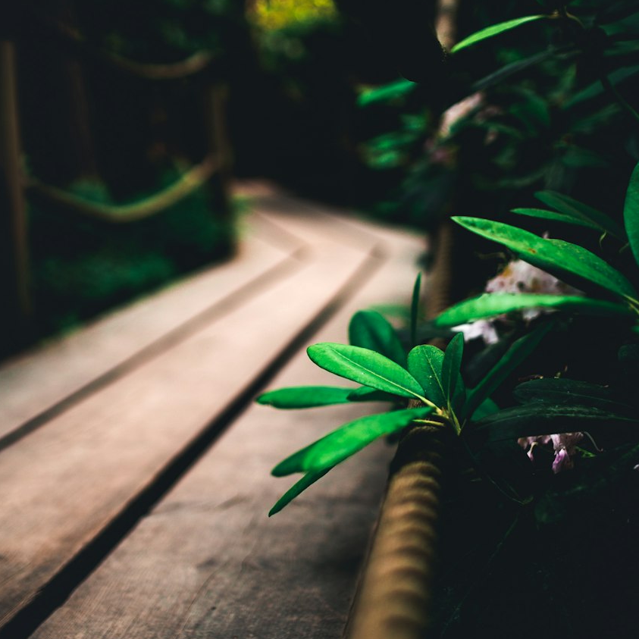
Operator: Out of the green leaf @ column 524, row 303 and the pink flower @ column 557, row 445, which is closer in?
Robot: That's the green leaf.
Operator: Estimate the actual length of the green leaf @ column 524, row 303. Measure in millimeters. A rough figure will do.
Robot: It's about 126 mm long.
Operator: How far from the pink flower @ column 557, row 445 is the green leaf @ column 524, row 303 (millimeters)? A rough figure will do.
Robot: Around 241 mm.
